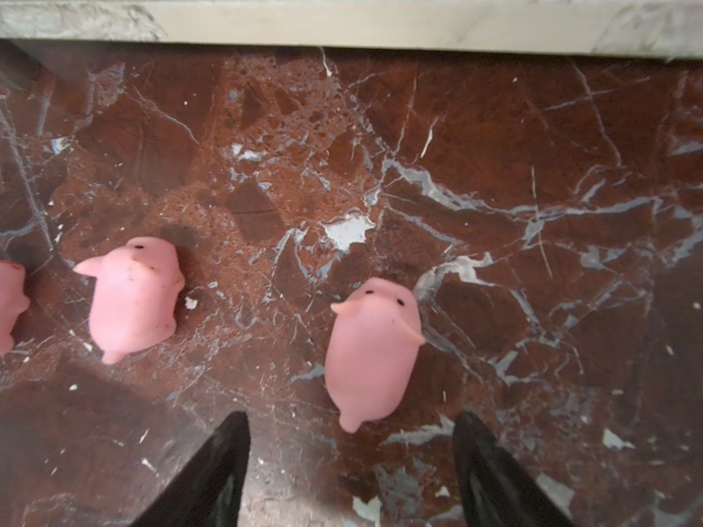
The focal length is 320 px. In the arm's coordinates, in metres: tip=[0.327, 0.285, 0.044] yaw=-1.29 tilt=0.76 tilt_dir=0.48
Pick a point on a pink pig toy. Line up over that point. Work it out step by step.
Pink pig toy: pixel (138, 275)
Spot straight below the gripper: (350, 417)
Error right in the image ≈ -0.084 m
Error up in the image ≈ 0.047 m
Image right, in the arm's axes = (cos(yaw), sin(yaw)) = (cos(-1.29), sin(-1.29)) = (0.277, -0.961)
Image up, in the arm's axes = (-sin(yaw), cos(yaw)) = (0.961, 0.277)
Move = error right * image right + error up * image up = -0.084 * (0.277, -0.961) + 0.047 * (0.961, 0.277) = (0.022, 0.094) m
Target = tip + move = (0.327, 0.285) + (0.022, 0.094) = (0.349, 0.379) m
Distance to move = sqrt(0.022^2 + 0.094^2) = 0.097 m
Lined up to begin with (within 0.02 m)? 0.097 >= 0.02, so no
